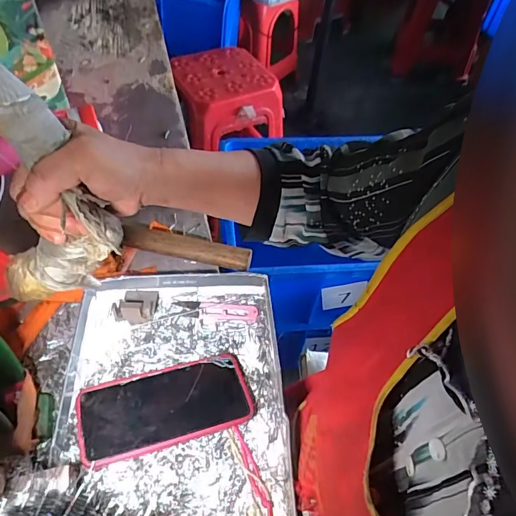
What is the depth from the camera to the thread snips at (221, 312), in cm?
50.3
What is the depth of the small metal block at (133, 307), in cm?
48.9
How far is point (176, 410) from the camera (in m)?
0.407
